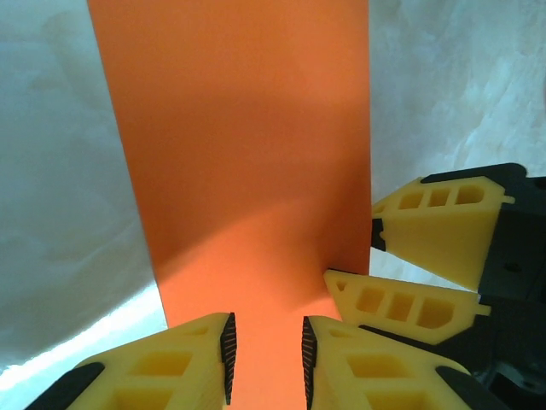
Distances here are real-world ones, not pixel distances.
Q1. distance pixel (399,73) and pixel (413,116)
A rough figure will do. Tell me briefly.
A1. They're about 1 inch apart.

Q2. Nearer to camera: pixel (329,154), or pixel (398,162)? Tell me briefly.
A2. Pixel (329,154) is nearer the lens.

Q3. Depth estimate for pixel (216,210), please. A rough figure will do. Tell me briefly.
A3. 4 inches.

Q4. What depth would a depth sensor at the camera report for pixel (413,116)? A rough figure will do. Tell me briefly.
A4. Somewhere near 7 inches.

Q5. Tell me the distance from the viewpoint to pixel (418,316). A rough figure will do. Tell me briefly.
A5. About 4 inches.

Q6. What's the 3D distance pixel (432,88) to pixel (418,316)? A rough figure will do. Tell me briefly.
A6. Straight line: 5 inches.

